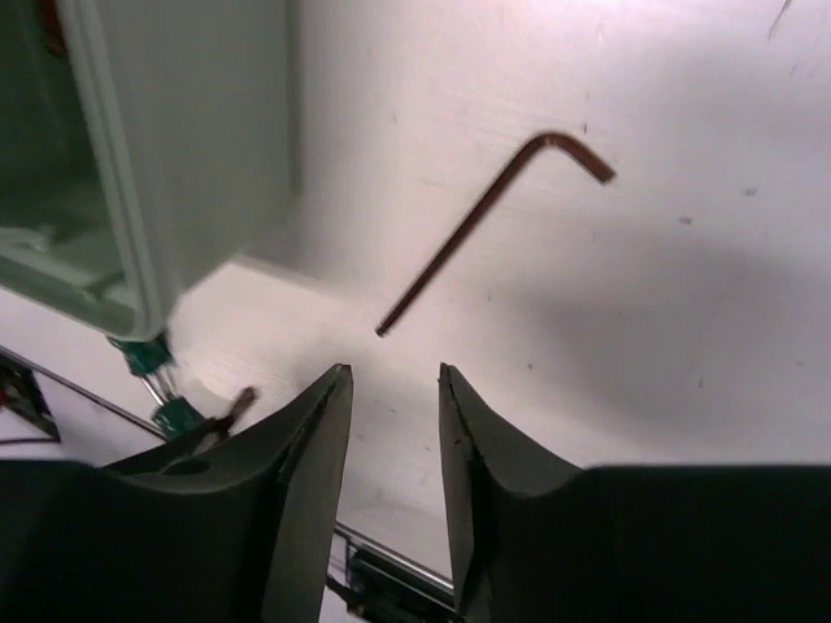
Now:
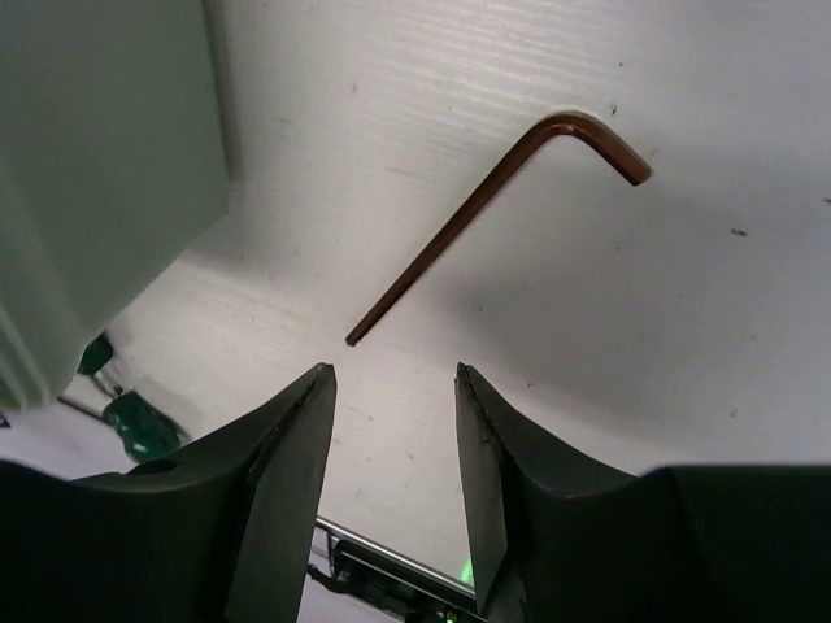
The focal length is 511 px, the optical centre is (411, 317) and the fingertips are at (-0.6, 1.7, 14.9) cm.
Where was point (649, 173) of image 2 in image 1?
[613, 173]
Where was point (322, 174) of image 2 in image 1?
[365, 185]
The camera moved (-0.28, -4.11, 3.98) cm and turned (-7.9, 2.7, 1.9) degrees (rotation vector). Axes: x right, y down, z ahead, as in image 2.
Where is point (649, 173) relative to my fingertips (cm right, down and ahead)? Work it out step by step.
Same point in image 1: (613, 173)
Lens distortion: small
Without the rotation = (613, 173) rotated by (7.9, -2.7, -1.9) degrees = (589, 90)
Shift in y = 90 - 173 = -83 px
Pixels from centre = 90 - 317 = -227 px
Depth = (focal length × move down - pixels from centre × move ahead) / shift = (511 × (-4.11) - (-227) × 3.98) / (-83) = (-2100.21 - (-903.46)) / (-83) = -1196.75 / (-83) = 14.4 cm
Right of the camera = (x - centre x) × depth / focal length = (649 - 411) × 14.4 / 511 = 6.7 cm
Down from the camera = (y - centre y) × depth / focal length = (173 - 317) × 14.4 / 511 = -4.1 cm
From the fingertips = (right, down, depth) - fingertips = (6.7, -4.1, 14.4) - (-0.6, 1.7, 14.9) = (7.3, -5.8, -0.5) cm
Is that point where the fingertips would close? no
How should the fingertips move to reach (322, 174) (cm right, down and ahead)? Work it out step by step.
Same point in image 1: (365, 185)
Lens distortion: small
Without the rotation = (365, 185) rotated by (7.9, -2.7, -1.9) degrees = (332, 108)
Shift in y = 108 - 174 = -66 px
Pixels from centre = 108 - 317 = -209 px
Depth = (focal length × move down - pixels from centre × move ahead) / shift = (511 × (-4.11) - (-209) × 3.98) / (-66) = (-2100.21 - (-831.82)) / (-66) = -1268.39 / (-66) = 19.2 cm
Right of the camera = (x - centre x) × depth / focal length = (322 - 411) × 19.2 / 511 = -3.3 cm
Down from the camera = (y - centre y) × depth / focal length = (174 - 317) × 19.2 / 511 = -5.4 cm
From the fingertips = (right, down, depth) - fingertips = (-3.3, -5.4, 19.2) - (-0.6, 1.7, 14.9) = (-2.7, -7.1, 4.3) cm
Is that point where the fingertips would close? no
